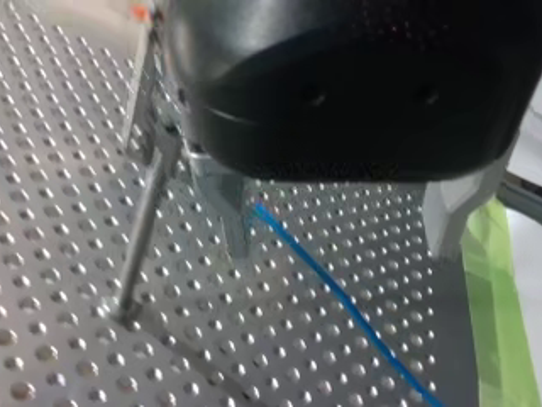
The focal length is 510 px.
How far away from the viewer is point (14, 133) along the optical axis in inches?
13.31

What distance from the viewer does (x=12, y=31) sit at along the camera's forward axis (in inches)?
16.01

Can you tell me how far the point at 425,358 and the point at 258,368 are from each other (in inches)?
4.70

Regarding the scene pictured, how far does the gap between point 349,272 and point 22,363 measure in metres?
0.207

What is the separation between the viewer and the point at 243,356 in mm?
286

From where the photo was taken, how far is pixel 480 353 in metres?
0.351

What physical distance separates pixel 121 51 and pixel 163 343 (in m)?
0.267

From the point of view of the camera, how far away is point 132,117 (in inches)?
7.80

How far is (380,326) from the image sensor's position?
335 mm

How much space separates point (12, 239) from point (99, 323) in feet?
0.223

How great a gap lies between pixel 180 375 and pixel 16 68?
0.830 feet

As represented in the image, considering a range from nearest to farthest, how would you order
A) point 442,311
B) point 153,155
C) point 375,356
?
1. point 153,155
2. point 375,356
3. point 442,311

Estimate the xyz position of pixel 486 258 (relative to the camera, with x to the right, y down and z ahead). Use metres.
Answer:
(0.185, 0.047, 0.430)

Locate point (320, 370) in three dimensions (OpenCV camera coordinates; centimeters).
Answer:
(2.9, 9.7, 29.6)

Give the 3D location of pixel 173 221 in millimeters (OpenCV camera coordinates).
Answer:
(-62, 12, 334)

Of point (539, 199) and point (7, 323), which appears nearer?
point (7, 323)

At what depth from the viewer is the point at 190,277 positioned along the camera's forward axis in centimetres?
30.9

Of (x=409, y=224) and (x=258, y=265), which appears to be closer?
(x=258, y=265)

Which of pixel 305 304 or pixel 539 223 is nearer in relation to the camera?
pixel 305 304

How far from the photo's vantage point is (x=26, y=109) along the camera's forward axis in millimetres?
356

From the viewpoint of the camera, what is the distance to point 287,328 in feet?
1.024

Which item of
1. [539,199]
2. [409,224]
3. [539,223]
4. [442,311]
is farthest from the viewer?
[539,199]

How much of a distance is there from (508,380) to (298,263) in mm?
166
